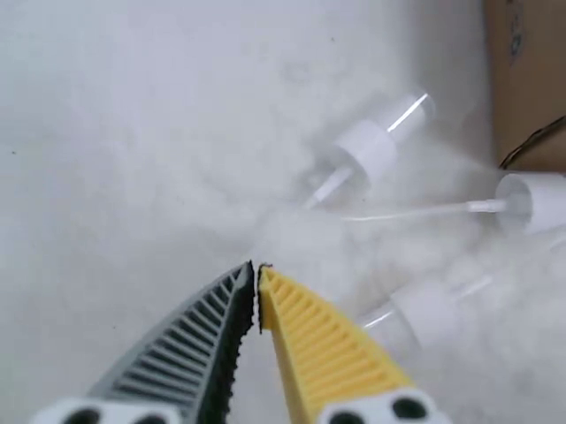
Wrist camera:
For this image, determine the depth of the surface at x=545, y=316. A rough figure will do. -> About 15 cm
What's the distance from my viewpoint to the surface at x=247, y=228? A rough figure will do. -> About 17 cm
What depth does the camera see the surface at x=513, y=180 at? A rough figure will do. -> About 16 cm
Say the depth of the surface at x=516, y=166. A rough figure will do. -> About 16 cm
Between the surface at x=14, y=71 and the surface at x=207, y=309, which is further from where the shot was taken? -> The surface at x=14, y=71
